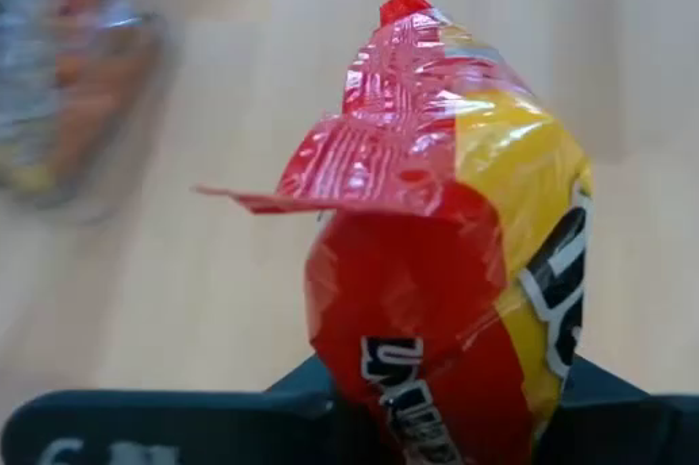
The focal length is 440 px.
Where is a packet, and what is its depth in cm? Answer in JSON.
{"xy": [444, 172], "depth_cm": 5.0}
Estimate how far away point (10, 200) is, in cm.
24.9
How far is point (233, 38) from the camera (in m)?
0.28
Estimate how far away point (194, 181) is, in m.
0.25
